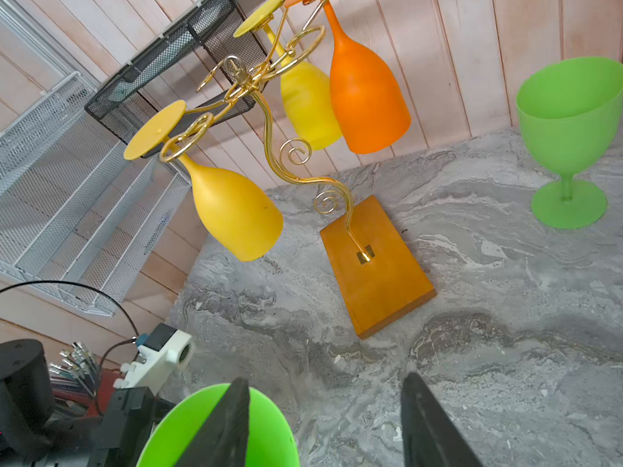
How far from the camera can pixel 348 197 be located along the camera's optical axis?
0.409 metres

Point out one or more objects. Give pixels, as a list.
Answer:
- bowl [270, 443]

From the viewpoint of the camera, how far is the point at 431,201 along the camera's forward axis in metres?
0.508

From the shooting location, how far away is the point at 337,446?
39.0cm

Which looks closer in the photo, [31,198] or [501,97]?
[501,97]

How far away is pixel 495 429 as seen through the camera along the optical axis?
31.3 cm

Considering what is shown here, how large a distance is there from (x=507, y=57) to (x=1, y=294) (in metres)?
0.939

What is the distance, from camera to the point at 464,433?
1.068ft

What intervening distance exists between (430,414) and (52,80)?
88.9cm

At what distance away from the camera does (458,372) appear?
14.06 inches

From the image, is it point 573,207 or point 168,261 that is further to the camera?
point 168,261

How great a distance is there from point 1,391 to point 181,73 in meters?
0.590

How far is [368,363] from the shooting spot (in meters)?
0.423

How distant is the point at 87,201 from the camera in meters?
0.645

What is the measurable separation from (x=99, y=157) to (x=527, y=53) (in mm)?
851

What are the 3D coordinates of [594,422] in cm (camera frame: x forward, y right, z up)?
(27.7, 25.5, -15.7)

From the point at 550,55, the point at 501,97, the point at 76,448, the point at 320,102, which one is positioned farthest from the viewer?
the point at 501,97

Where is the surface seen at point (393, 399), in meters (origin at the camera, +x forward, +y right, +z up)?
(0.381, 0.100, -0.186)
